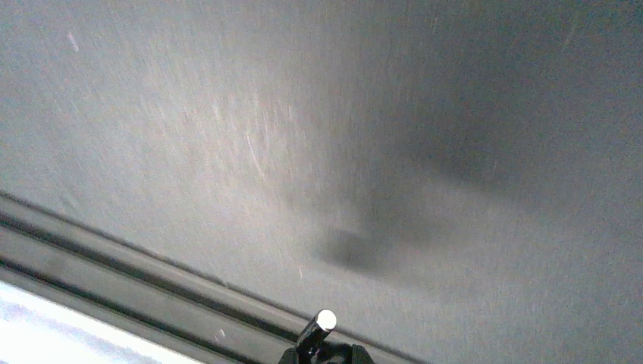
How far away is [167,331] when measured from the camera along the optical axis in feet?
0.558

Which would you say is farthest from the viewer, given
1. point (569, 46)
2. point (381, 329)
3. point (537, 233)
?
point (381, 329)

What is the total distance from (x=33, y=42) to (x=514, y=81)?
0.164 m

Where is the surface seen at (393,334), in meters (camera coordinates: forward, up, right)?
(0.145, -0.067, 0.033)

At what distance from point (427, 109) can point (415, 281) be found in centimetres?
6.9

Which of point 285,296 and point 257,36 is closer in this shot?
point 257,36

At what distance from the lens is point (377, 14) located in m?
0.096

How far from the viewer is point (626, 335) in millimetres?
124

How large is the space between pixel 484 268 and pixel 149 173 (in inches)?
5.37

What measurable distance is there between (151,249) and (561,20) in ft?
0.564

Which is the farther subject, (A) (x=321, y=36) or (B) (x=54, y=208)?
(B) (x=54, y=208)

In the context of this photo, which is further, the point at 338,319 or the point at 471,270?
the point at 338,319

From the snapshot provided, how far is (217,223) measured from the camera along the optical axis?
0.137 meters

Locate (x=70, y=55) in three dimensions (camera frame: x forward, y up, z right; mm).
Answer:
(118, 46, -90)

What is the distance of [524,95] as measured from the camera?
0.320 ft

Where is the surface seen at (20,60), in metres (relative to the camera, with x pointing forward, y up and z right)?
(0.122, 0.046, -0.112)

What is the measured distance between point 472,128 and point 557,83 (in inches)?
1.01

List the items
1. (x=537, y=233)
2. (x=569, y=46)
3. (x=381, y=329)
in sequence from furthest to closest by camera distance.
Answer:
(x=381, y=329), (x=537, y=233), (x=569, y=46)

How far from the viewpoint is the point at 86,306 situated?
0.567 ft

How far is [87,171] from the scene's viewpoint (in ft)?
0.452

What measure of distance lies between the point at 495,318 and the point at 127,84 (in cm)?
16.8

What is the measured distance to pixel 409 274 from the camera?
0.130m

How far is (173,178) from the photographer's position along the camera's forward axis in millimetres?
132
